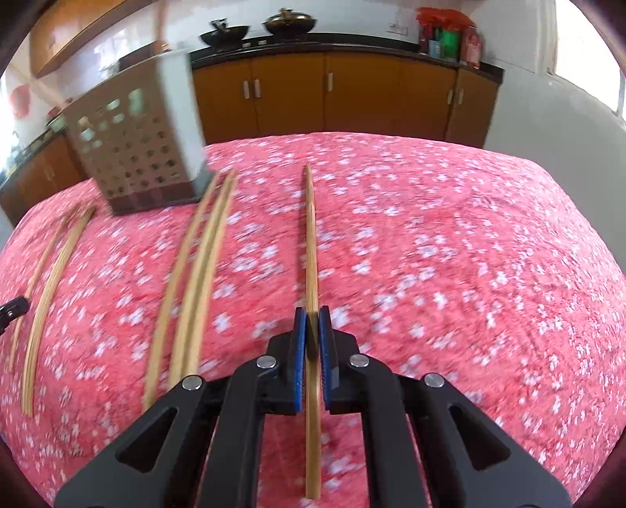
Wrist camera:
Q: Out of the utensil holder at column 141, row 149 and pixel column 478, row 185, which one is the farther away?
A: Pixel column 478, row 185.
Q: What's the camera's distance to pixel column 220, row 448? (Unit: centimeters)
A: 4.1 cm.
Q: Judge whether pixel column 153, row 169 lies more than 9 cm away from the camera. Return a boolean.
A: True
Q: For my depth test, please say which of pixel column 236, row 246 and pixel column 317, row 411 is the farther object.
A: Pixel column 236, row 246.
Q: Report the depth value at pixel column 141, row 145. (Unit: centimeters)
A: 15.7 cm.
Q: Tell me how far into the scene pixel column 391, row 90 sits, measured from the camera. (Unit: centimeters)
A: 108.7 cm.
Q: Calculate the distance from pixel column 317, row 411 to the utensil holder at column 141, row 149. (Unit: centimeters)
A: 23.5 cm.
